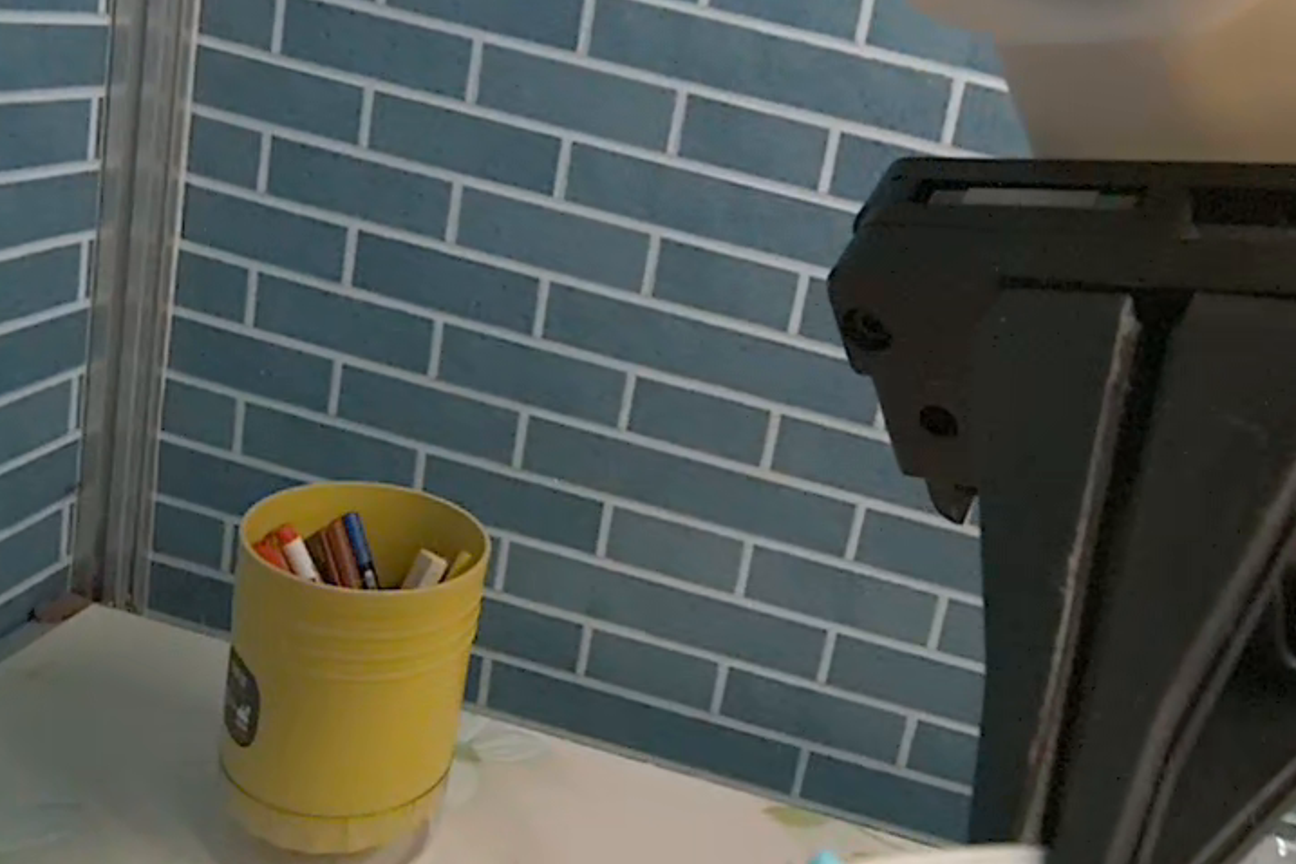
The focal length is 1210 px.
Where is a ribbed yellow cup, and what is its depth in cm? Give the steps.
Pixel: (342, 664)
Opposite edges: (231, 659), (463, 683)
Size in pixels = √((463 - 231)² + (683 - 659)²) = 233 px
Real size ≈ 10.1 cm
Distance = focal length × real size / size in pixels = 1210 × 10.1 / 233 = 52.5 cm
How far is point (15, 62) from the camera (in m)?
0.64
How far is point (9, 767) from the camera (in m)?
0.61
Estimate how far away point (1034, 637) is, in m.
0.13
